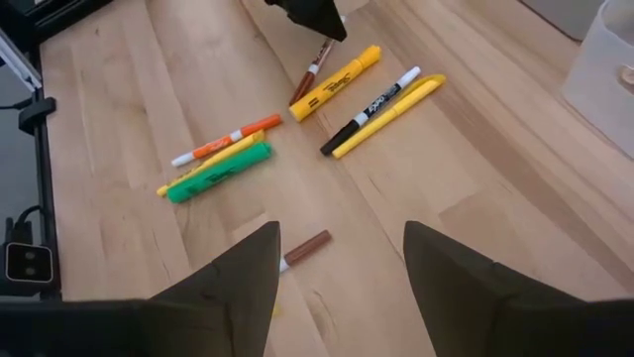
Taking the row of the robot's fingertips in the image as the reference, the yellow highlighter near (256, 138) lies above it.
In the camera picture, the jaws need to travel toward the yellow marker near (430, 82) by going up.
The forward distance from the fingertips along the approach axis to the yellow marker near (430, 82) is 242 millimeters.
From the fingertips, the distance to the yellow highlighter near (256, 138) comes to 261 millimeters.
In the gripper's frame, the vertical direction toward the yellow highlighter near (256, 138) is down.
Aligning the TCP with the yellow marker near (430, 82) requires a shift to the right.
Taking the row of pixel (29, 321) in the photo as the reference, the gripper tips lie above it.
